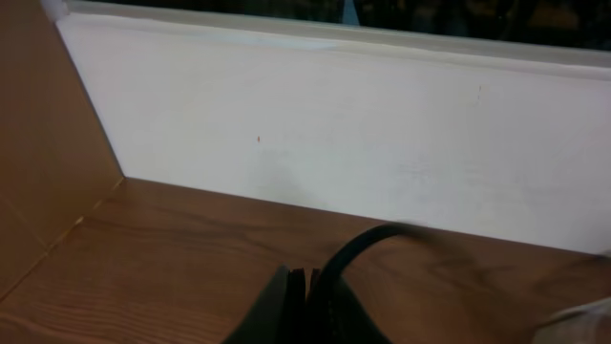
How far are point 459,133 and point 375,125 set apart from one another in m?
0.141

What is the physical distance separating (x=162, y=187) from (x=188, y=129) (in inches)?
7.66

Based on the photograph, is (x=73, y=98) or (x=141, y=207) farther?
(x=141, y=207)

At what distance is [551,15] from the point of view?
0.450 meters

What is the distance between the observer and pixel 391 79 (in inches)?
19.21

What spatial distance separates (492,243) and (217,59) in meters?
0.650

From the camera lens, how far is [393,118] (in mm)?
527

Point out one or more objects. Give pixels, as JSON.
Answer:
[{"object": "black cable", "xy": [368, 239]}]

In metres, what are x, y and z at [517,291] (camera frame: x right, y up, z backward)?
(0.386, -0.220, -0.564)

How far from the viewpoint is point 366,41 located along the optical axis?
0.469m

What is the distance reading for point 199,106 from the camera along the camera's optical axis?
586 mm

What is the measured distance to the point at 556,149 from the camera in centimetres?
51.0

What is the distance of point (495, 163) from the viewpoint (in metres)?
0.547

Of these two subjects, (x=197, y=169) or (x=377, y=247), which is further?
(x=197, y=169)

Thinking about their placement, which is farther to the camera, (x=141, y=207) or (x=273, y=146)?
(x=141, y=207)

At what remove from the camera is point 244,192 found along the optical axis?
0.712 m

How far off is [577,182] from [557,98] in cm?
18.1

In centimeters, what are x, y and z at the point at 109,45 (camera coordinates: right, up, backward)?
(-34.9, 22.3, -54.0)
